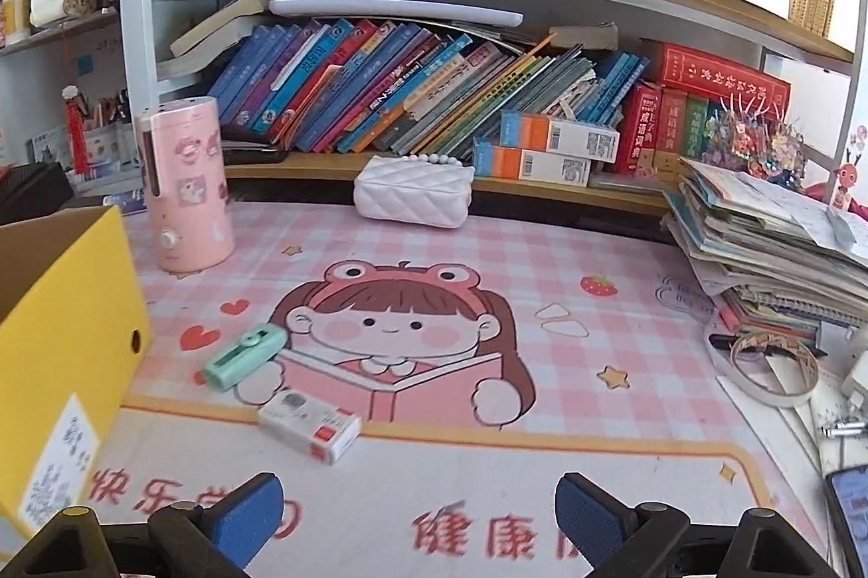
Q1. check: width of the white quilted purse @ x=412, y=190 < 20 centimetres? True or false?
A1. true

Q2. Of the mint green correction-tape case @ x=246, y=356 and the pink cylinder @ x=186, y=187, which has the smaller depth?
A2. That's the mint green correction-tape case.

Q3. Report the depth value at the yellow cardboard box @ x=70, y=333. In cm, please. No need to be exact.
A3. It's 24 centimetres away.

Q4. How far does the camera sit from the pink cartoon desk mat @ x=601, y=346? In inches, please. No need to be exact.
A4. Depth: 15 inches.

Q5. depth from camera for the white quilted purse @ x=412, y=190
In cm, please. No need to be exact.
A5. The depth is 50 centimetres.

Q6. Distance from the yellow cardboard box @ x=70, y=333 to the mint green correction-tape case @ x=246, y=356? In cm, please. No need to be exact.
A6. Roughly 13 centimetres.

